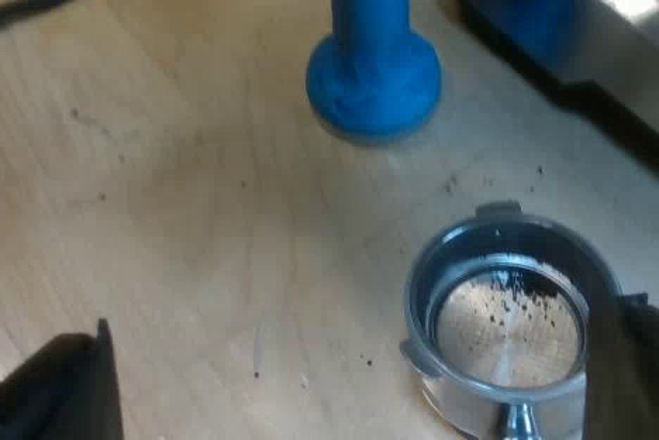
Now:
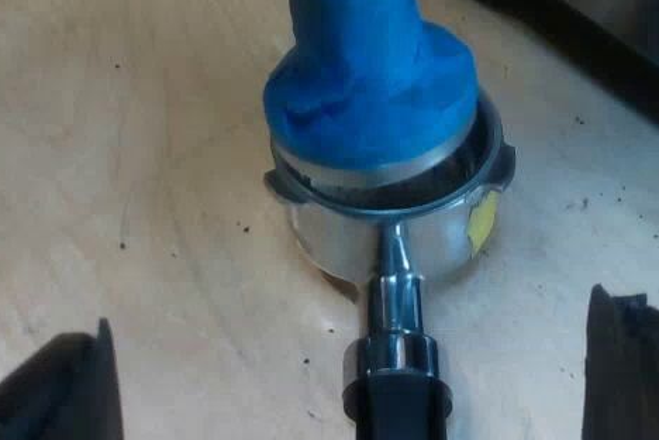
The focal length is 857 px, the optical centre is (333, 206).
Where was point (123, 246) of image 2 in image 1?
[257, 374]
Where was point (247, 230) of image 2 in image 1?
[370, 363]
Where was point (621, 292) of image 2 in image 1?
out of view
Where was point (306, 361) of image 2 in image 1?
out of view
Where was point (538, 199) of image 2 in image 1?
hidden
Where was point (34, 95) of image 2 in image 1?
[169, 211]
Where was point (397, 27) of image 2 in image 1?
moved
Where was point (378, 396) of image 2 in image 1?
out of view
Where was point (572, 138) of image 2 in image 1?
out of view
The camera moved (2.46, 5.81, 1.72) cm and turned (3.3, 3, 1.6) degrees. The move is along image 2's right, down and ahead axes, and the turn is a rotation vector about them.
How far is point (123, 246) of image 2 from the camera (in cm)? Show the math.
In image 1: (257, 374)
Lens distortion: small
With the camera's turn undone = (257, 374) rotated by (-3.3, -3, -1.6) degrees = (216, 430)
Disparity in y = 430 - 246 = 184 px
Pixels from centre = 430 - 206 = 224 px
Depth = (focal length * move down - pixels from centre * move ahead) / disparity = (857 * 5.81 - 224 * 1.72) / 184 = (4979.17 - 385.28) / 184 = 4593.89 / 184 = 25.0 cm
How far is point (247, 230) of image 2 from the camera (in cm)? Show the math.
In image 1: (370, 363)
Lens distortion: small
With the camera's turn undone = (370, 363) rotated by (-3.3, -3, -1.6) degrees = (330, 414)
Disparity in y = 414 - 230 = 184 px
Pixels from centre = 414 - 206 = 208 px
Depth = (focal length * move down - pixels from centre * move ahead) / disparity = (857 * 5.81 - 208 * 1.72) / 184 = (4979.17 - 357.76) / 184 = 4621.41 / 184 = 25.1 cm
